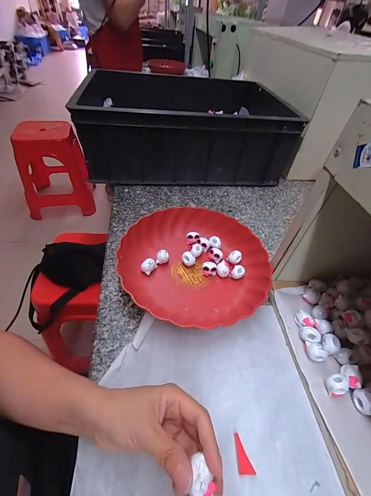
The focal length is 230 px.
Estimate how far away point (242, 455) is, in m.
0.240
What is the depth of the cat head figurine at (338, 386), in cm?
27.6
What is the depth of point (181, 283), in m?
0.372
